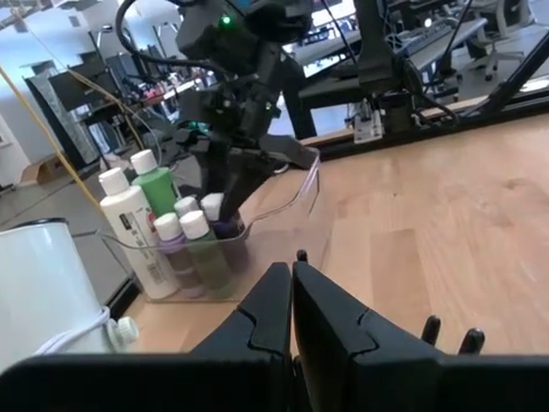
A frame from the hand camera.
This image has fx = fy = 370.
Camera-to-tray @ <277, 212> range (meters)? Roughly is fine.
0.58 m
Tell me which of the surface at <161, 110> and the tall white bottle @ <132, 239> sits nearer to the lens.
the tall white bottle @ <132, 239>
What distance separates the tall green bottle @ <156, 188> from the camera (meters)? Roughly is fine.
0.44 m
